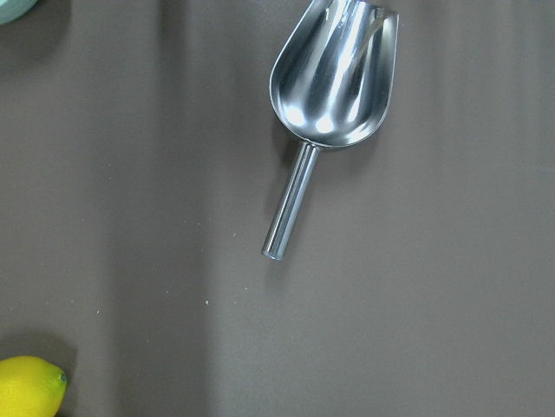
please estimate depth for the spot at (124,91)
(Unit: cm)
Looks like 35.9 cm.
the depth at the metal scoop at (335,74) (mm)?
Roughly 343 mm from the viewpoint.
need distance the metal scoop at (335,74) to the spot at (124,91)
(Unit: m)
Around 0.187 m, point to point.
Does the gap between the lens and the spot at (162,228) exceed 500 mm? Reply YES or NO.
NO.
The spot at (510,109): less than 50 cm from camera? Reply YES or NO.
YES.
